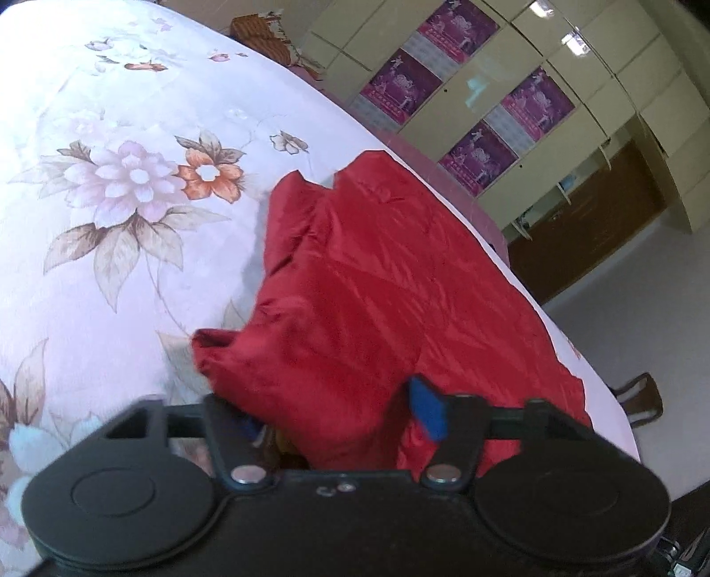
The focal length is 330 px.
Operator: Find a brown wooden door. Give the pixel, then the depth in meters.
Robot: column 590, row 221, 2.3 m
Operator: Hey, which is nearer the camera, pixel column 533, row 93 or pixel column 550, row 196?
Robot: Pixel column 533, row 93.
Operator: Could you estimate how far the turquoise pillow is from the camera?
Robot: I can't answer that: there isn't a turquoise pillow in the photo.
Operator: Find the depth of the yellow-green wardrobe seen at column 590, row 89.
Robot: About 1.4 m.
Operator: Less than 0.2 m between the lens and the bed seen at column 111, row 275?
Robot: Yes.
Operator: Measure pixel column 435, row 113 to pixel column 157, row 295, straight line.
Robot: About 2.2 m.
